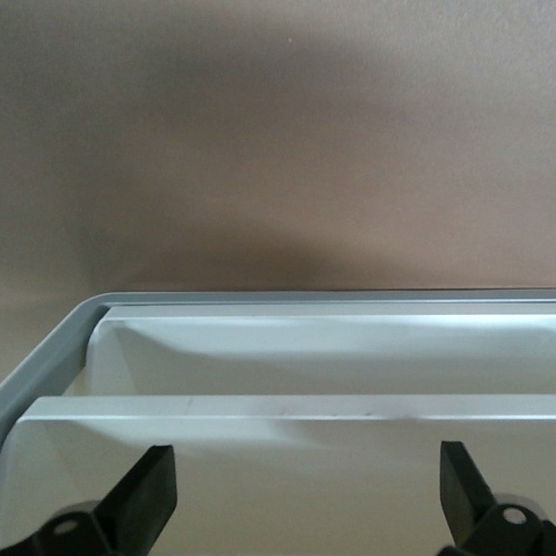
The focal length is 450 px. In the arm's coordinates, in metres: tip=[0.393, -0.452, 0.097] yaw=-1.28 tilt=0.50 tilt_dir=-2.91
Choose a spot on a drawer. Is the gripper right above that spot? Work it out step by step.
Drawer: at (335, 447)
Where the gripper would land: (312, 426)
Error right in the image ~ 0.009 m
Error up in the image ~ -0.010 m
Image right, in the arm's axes = (cos(yaw), sin(yaw)) = (cos(-1.28), sin(-1.28)) = (0.287, -0.958)
Image up, in the arm's axes = (-sin(yaw), cos(yaw)) = (0.958, 0.287)
Move = error right * image right + error up * image up = 0.009 * (0.287, -0.958) + (-0.010) * (0.958, 0.287) = (-0.007, -0.011) m
Target = tip + move = (0.393, -0.452) + (-0.007, -0.011) = (0.386, -0.463) m
Length of the move = sqrt((-0.007)**2 + (-0.011)**2) = 0.013 m
Lined up (within 0.02 m)? 0.013 < 0.02, so yes
